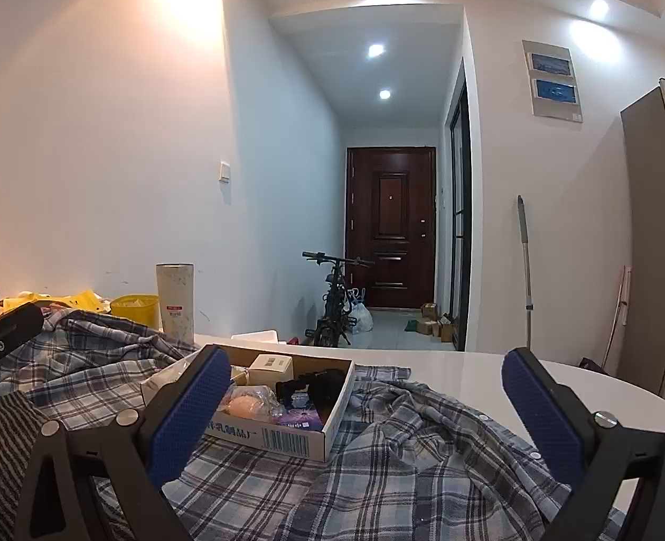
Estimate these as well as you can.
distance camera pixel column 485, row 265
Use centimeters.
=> around 144.9cm
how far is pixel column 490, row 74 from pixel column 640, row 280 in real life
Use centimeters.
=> around 138.4cm
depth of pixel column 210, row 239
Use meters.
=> around 1.440m
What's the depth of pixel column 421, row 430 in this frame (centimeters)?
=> around 31.4cm
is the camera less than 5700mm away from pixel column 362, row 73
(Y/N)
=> Y
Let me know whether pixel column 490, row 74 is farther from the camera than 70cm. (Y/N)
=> Y
